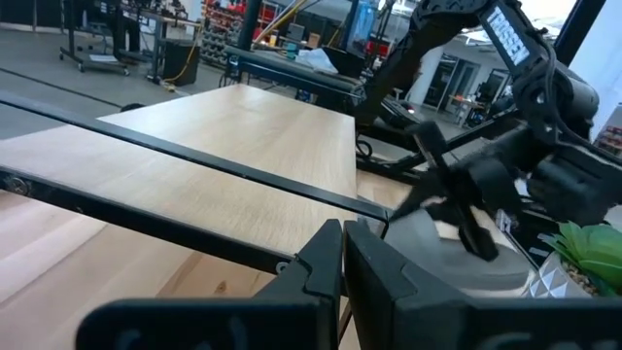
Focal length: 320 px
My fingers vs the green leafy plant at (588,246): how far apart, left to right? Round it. Should be 23 cm to the right.
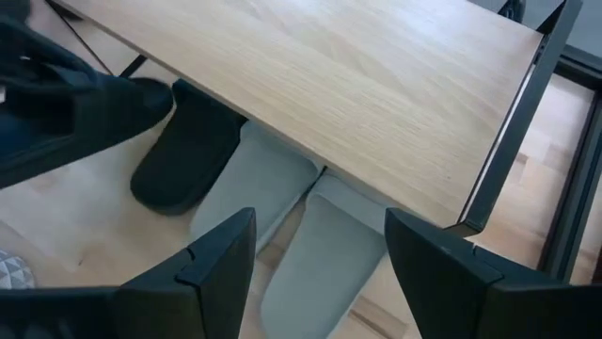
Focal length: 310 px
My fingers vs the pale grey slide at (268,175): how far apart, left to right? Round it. Should be 5 cm to the left.
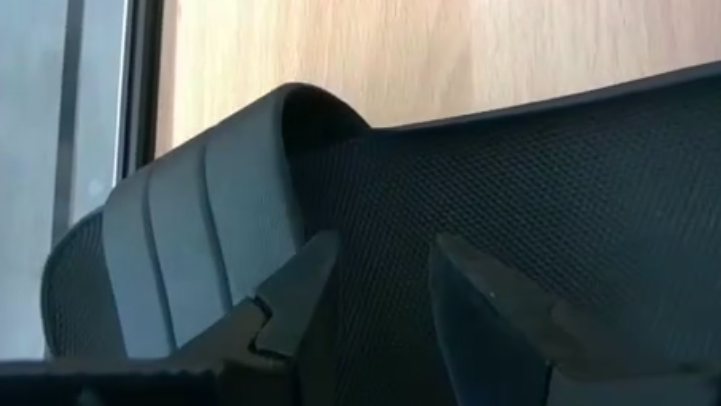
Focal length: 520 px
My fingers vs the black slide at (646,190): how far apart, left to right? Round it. Should be 7 cm to the right.
